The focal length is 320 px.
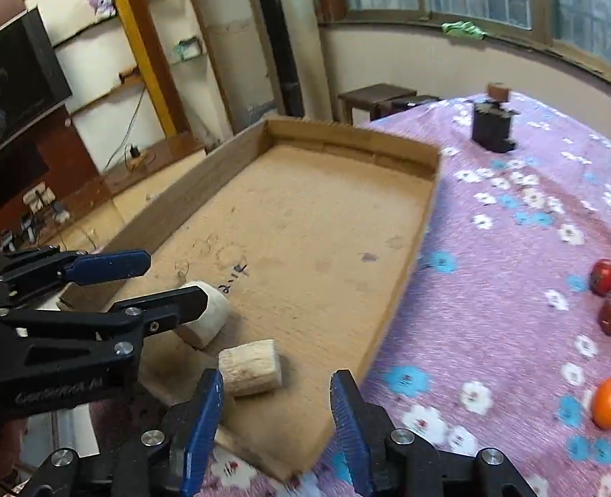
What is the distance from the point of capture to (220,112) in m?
1.890

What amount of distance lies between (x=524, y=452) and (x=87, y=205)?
188.5 cm

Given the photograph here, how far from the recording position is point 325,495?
11.9 cm

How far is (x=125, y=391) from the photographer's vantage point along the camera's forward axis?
0.302 feet

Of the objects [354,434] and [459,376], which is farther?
[459,376]

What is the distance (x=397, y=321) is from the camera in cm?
19.5

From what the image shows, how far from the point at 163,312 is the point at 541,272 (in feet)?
0.887

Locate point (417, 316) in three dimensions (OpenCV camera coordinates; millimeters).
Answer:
(74, 42, 195)

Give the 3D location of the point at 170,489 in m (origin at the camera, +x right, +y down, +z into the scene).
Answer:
(-0.031, 0.056, 0.053)

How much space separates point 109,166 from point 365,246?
2.053 meters

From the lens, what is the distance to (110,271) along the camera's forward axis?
6.75 inches

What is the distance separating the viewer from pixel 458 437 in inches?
5.22

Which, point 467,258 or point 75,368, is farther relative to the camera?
point 467,258

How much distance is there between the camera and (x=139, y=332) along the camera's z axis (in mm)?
111

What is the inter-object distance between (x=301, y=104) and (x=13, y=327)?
1.991m

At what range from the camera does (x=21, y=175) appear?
1313 mm

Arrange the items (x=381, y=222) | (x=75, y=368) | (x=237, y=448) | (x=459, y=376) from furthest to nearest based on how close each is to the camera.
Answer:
(x=381, y=222), (x=459, y=376), (x=237, y=448), (x=75, y=368)

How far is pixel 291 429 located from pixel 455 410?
92 mm

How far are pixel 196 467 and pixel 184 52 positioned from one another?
205.5 cm

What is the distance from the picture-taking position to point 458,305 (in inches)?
7.75

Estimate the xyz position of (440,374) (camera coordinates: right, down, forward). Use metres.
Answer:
(0.081, 0.070, 0.162)

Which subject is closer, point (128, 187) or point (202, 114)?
point (128, 187)

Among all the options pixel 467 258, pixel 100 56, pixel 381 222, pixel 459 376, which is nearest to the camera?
pixel 459 376
